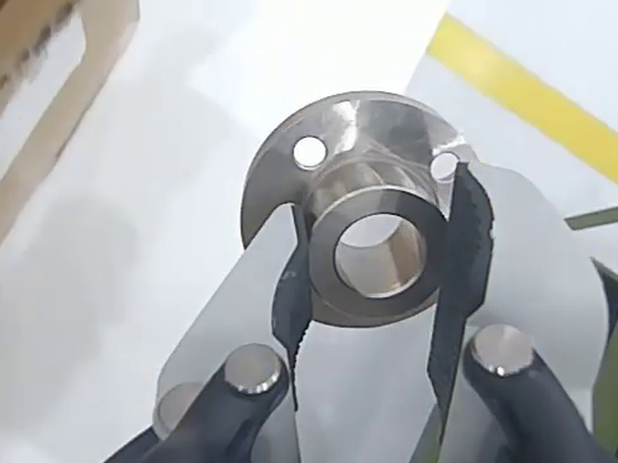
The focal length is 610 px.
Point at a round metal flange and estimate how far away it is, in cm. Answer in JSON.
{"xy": [369, 165], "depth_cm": 12.6}
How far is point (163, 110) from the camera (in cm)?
35.8
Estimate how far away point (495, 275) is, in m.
0.099
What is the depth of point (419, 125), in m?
0.131
